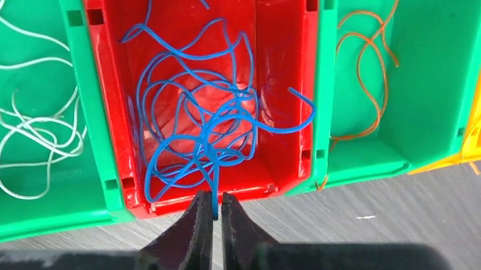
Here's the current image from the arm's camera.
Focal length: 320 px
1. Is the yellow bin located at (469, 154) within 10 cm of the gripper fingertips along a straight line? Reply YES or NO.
NO
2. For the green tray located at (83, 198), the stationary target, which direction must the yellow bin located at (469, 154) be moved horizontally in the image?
left
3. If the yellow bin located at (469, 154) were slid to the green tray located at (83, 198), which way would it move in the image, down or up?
down
